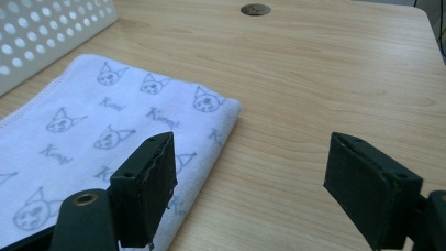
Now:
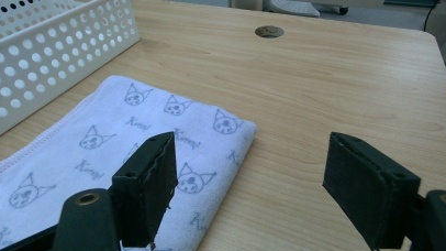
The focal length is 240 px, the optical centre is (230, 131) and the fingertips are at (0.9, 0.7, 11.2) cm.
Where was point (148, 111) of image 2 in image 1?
[123, 91]
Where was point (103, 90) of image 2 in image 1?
[74, 70]
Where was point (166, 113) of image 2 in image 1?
[142, 93]
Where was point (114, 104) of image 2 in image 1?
[86, 84]
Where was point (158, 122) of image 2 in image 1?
[134, 102]
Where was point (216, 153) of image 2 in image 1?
[196, 133]
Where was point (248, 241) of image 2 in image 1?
[232, 225]
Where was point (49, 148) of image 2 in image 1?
[12, 132]
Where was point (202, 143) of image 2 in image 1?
[181, 123]
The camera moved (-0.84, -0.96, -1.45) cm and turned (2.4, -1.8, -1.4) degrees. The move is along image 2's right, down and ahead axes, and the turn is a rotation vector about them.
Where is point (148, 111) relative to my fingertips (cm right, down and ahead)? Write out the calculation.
In image 1: (123, 91)
Lens distortion: small
Corrected for the turn = (123, 91) rotated by (-2.4, 1.8, 1.4) degrees = (133, 99)
Parallax in x = 133 - 148 = -15 px
Pixels from centre = 133 - 230 = -97 px
Depth = (focal length * move right - pixels from centre * move ahead) / parallax = (240 * (-0.84) - (-97) * (-1.45)) / (-15) = (-201.6 - 140.65) / (-15) = -342.25 / (-15) = 22.8 cm
Right of the camera = (x - centre x) * depth / focal length = (148 - 230) * 22.8 / 240 = -7.8 cm
Down from the camera = (y - centre y) * depth / focal length = (111 - 131) * 22.8 / 240 = -1.9 cm
From the fingertips = (right, down, depth) - fingertips = (-7.8, -1.9, 22.8) - (0.9, 0.7, 11.2) = (-8.7, -2.6, 11.6) cm
Would closing now pinch that exact spot? no
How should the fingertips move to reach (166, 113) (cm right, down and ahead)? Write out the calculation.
In image 1: (142, 93)
Lens distortion: small
Corrected for the turn = (142, 93) rotated by (-2.4, 1.8, 1.4) degrees = (152, 102)
Parallax in x = 152 - 166 = -14 px
Pixels from centre = 152 - 230 = -78 px
Depth = (focal length * move right - pixels from centre * move ahead) / parallax = (240 * (-0.84) - (-78) * (-1.45)) / (-14) = (-201.6 - 113.1) / (-14) = -314.7 / (-14) = 22.5 cm
Right of the camera = (x - centre x) * depth / focal length = (166 - 230) * 22.5 / 240 = -6.0 cm
Down from the camera = (y - centre y) * depth / focal length = (113 - 131) * 22.5 / 240 = -1.7 cm
From the fingertips = (right, down, depth) - fingertips = (-6.0, -1.7, 22.5) - (0.9, 0.7, 11.2) = (-6.9, -2.4, 11.3) cm
Would closing now pinch that exact spot? no
